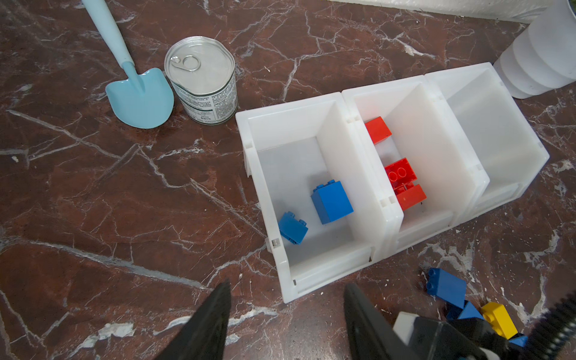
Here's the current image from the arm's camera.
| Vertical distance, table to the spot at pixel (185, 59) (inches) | 2 |
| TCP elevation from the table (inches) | 6 |
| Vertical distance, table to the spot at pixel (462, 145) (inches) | 3 |
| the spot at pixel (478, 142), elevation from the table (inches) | 1 |
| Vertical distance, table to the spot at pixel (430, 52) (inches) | 0 |
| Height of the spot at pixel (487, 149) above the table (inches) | 1 |
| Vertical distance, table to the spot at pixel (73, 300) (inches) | 0 |
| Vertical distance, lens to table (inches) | 10 |
